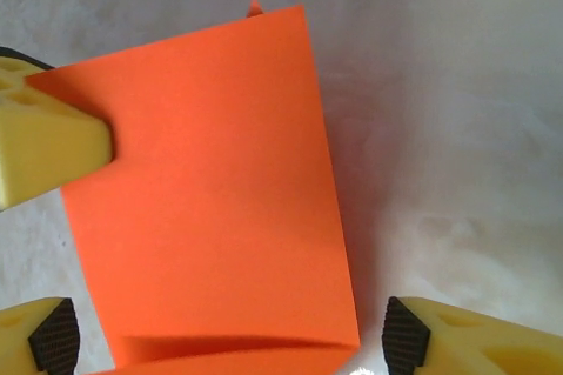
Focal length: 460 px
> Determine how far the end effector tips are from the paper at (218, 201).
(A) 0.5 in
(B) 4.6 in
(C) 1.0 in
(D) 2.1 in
(D) 2.1 in
